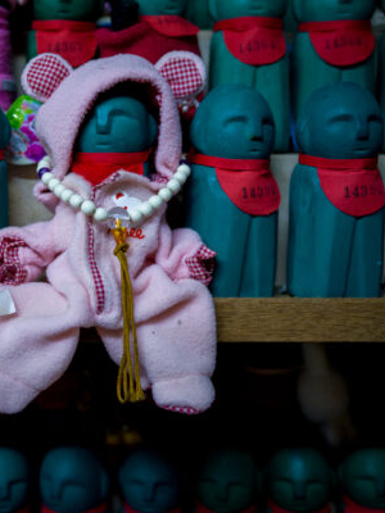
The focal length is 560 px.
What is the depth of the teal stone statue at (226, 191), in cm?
62.8
